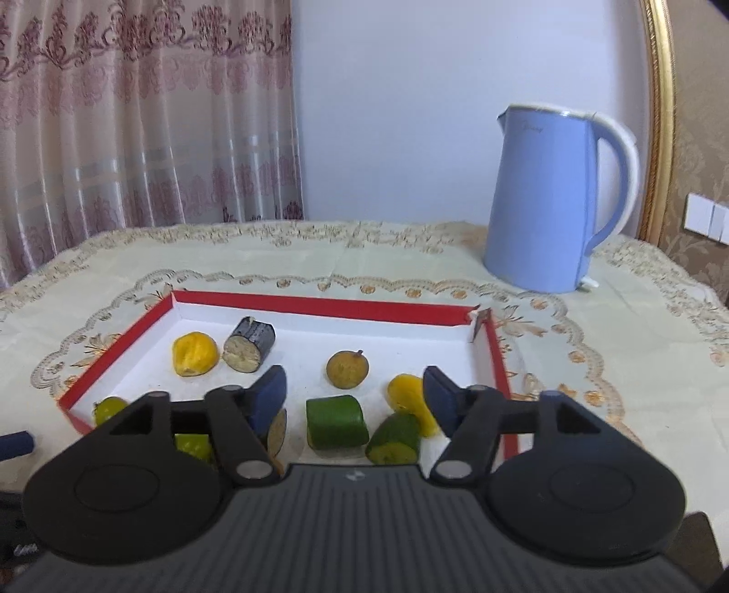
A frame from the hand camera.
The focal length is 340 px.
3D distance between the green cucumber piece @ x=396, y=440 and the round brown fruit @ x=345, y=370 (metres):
0.078
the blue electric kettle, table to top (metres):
0.217
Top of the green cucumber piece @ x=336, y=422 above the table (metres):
0.045
